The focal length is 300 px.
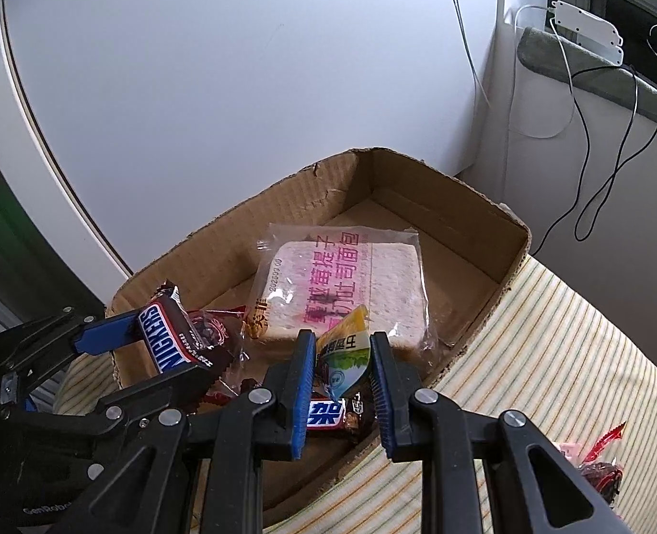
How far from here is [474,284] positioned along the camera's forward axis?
210 millimetres

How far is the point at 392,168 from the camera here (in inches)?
9.58

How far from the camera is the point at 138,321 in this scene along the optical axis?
0.434 feet

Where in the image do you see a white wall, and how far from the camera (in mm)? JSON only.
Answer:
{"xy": [241, 83], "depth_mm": 201}

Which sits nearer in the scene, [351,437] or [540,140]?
[351,437]

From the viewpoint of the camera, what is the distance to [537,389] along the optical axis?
153 millimetres

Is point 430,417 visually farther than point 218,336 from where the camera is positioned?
No

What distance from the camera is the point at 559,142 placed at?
358 millimetres

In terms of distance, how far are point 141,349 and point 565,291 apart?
1.115ft

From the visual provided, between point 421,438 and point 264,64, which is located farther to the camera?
point 264,64

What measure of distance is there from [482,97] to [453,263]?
1.306 ft

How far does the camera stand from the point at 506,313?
0.637ft

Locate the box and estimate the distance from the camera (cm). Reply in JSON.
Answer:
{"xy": [437, 188], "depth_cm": 21.8}

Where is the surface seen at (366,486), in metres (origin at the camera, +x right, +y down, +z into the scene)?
(0.021, 0.127, 0.135)

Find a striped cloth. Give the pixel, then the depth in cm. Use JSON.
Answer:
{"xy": [552, 346], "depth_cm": 17.0}

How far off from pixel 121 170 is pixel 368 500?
0.921 feet

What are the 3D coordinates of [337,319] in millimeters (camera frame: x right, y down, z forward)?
(5, 30, 169)

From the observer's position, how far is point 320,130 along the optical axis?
0.926 ft

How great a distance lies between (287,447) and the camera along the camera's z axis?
6.4 cm

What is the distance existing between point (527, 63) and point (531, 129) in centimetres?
12.4
